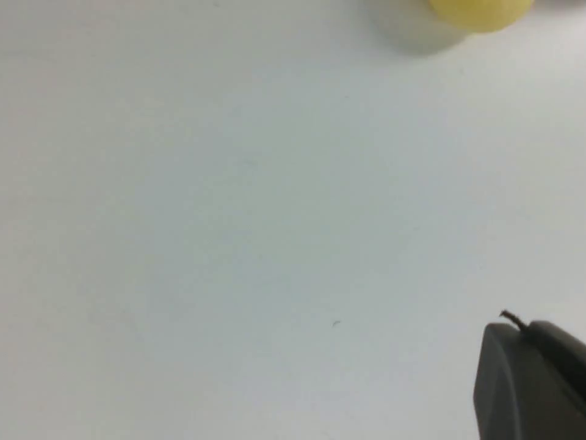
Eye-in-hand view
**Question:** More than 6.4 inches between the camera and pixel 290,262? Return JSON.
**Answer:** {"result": true}

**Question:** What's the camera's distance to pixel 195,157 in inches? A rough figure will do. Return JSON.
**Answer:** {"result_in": 9}

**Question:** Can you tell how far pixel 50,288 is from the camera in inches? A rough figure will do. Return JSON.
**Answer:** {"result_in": 9}

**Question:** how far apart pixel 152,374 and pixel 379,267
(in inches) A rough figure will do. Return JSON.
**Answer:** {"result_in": 4}

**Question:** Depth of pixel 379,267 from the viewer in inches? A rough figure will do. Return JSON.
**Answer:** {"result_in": 10}

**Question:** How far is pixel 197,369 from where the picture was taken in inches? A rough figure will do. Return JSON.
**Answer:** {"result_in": 9}

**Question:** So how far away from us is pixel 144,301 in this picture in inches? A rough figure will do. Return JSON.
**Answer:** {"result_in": 9}

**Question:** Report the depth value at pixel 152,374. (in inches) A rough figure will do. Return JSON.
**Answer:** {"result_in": 9}

